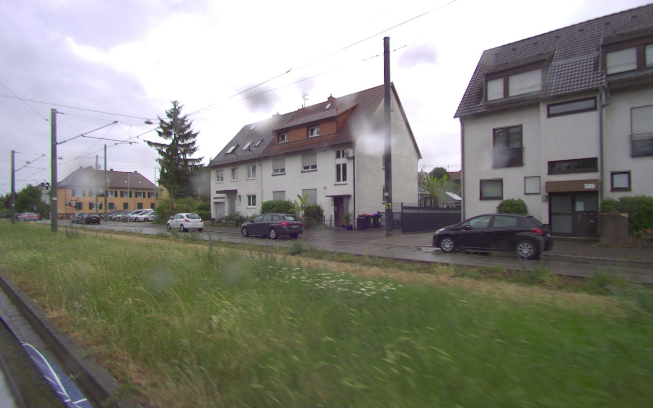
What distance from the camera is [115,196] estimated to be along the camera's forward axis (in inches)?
3067

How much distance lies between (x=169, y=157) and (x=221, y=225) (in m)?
14.9

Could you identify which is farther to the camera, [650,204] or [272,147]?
[272,147]

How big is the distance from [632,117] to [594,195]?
3617 mm

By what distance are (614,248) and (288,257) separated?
490 inches

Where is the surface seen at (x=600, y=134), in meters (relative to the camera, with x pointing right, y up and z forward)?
(12.67, 3.03, 15.39)

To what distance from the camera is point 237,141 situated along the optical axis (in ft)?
134

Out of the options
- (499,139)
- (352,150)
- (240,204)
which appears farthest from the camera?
(240,204)

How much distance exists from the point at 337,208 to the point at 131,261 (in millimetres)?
19165

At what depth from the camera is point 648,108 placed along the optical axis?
1484cm

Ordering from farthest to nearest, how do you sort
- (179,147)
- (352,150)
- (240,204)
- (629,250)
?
(179,147)
(240,204)
(352,150)
(629,250)

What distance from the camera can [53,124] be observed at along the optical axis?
740 inches

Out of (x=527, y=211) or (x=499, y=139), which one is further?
(x=499, y=139)

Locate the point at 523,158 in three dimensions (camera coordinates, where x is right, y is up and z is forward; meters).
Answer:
(10.65, 2.28, 17.89)

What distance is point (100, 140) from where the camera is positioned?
2048cm

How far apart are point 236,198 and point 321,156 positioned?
484 inches

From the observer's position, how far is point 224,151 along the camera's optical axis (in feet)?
132

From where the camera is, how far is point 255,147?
35.1 m

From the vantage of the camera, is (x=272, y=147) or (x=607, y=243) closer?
(x=607, y=243)

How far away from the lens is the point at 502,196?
61.6 feet

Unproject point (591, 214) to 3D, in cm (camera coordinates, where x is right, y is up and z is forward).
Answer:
(1249, -53, 1568)

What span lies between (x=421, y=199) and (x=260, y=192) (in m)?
15.8

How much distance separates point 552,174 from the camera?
16714mm
